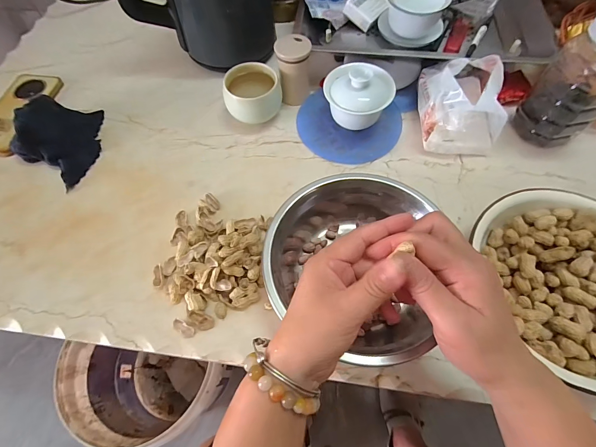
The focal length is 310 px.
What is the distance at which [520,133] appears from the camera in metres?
0.444

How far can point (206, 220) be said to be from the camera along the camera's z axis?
1.248 feet

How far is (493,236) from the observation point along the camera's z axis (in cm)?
34.4

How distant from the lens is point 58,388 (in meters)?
0.496

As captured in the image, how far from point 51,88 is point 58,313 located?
38.2 centimetres

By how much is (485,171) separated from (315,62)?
32.5 centimetres

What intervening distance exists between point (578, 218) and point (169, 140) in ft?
1.709

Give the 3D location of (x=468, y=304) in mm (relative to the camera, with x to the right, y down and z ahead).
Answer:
(107, 51, 192)

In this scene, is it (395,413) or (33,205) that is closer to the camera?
(33,205)

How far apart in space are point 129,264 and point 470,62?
0.517 meters

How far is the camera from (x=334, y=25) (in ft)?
1.601

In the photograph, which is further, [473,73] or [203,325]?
[473,73]

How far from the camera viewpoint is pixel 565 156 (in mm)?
434

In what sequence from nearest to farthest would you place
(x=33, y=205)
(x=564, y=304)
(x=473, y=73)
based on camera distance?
1. (x=564, y=304)
2. (x=33, y=205)
3. (x=473, y=73)

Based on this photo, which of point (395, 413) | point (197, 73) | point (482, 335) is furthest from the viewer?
point (395, 413)

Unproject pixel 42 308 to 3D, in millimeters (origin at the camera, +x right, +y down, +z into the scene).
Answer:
(-287, 96, 345)

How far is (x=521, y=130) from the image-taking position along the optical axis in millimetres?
440

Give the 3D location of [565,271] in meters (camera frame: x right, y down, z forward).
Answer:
(0.272, 0.049, 0.311)

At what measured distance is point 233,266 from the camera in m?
0.331

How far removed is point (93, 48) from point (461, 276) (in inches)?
27.63

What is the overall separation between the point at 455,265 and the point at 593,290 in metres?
0.207

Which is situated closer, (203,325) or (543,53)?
(203,325)

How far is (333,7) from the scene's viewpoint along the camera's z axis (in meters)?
0.494
